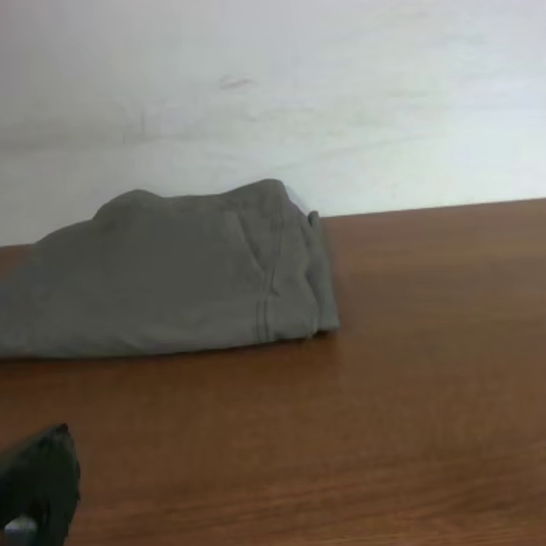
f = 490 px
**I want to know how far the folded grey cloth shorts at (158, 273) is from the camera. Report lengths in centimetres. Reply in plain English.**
It's about 46.2 cm away.

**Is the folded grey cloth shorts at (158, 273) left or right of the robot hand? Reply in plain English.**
Left, judging by the image.

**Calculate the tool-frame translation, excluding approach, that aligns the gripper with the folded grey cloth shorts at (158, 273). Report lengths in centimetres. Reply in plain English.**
Shift 15.0 cm left and 13.0 cm down.

